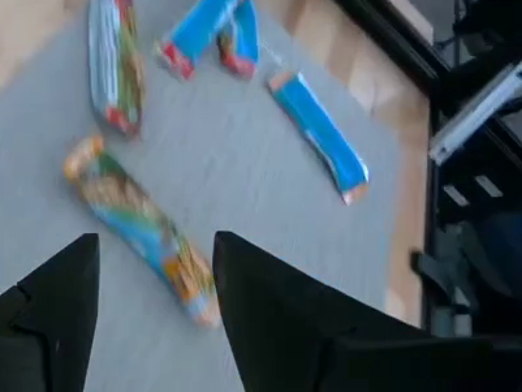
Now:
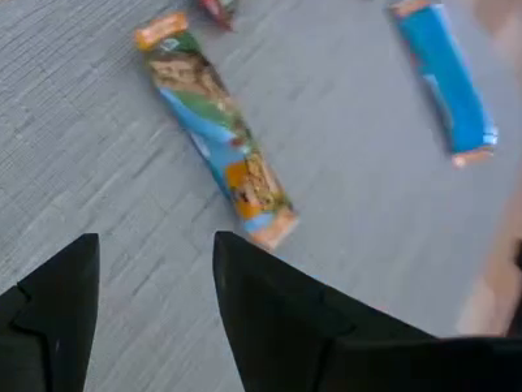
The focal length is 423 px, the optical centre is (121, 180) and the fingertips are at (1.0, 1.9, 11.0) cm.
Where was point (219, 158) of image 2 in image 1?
[156, 257]
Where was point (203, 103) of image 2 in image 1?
[132, 212]
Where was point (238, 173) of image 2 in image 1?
[174, 267]
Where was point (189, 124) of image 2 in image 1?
[125, 233]
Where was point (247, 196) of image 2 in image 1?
[186, 284]
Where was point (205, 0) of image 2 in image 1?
[114, 120]
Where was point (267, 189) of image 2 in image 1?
[200, 275]
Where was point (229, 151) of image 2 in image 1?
[162, 249]
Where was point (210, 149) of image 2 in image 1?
[146, 250]
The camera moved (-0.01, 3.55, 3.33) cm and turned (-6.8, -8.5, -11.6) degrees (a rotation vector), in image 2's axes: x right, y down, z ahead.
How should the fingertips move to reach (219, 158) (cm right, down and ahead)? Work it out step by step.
Same point in image 1: (156, 257)
Lens distortion: small
Corrected for the turn = (156, 257) rotated by (6.8, 8.5, 11.6) degrees = (208, 219)
Shift in y = 219 − 158 = 61 px
Pixels from centre = 219 − 180 = 39 px
Depth = (focal length × move down − pixels from centre × move ahead) / shift = (423 × 3.55 − 39 × 3.33) / 61 = (1501.65 − 129.87) / 61 = 1371.78 / 61 = 22.5 cm
Right of the camera = (x − centre x) × depth / focal length = (219 − 121) × 22.5 / 423 = 5.2 cm
Down from the camera = (y − centre y) × depth / focal length = (158 − 180) × 22.5 / 423 = -1.2 cm
Offset = (right, down, depth) − fingertips = (5.2, -1.2, 22.5) − (1.0, 1.9, 11.0) = (4.2, -3.1, 11.5) cm
Between the fingers? no
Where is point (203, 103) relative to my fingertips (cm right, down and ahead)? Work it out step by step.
Same point in image 1: (132, 212)
Lens distortion: small
Corrected for the turn = (132, 212) rotated by (6.8, 8.5, 11.6) degrees = (193, 170)
Shift in y = 170 − 103 = 67 px
Pixels from centre = 170 − 180 = -10 px
Depth = (focal length × move down − pixels from centre × move ahead) / shift = (423 × 3.55 − (-10) × 3.33) / 67 = (1501.65 − (-33.3)) / 67 = 1534.95 / 67 = 22.9 cm
Right of the camera = (x − centre x) × depth / focal length = (203 − 121) × 22.9 / 423 = 4.4 cm
Down from the camera = (y − centre y) × depth / focal length = (103 − 180) × 22.9 / 423 = -4.2 cm
Offset = (right, down, depth) − fingertips = (4.4, -4.2, 22.9) − (1.0, 1.9, 11.0) = (3.4, -6.1, 11.9) cm
Between the fingers? no
